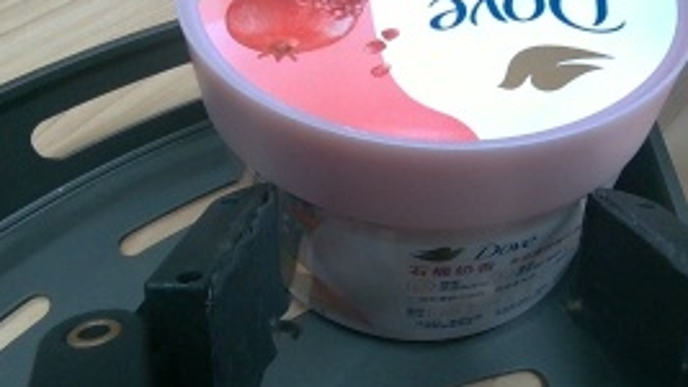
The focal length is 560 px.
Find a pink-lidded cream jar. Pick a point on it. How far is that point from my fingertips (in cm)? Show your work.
Where the fingertips would meet: pixel (426, 246), depth ≈ 11.4 cm
Pink-lidded cream jar: pixel (441, 45), depth ≈ 9.4 cm
Forward = object depth − fingertip depth = 9.4 − 11.4 = -2.0 cm
Right of the fingertips ≈ 0.1 cm
Down from the fingertips ≈ -3.5 cm
Total distance = √(forward² + right² + down²) = √((-2.0)² + 0.1² + (-3.5)²) = 4.0 cm
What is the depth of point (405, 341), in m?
0.137
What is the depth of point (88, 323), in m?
0.068
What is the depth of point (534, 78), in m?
0.090
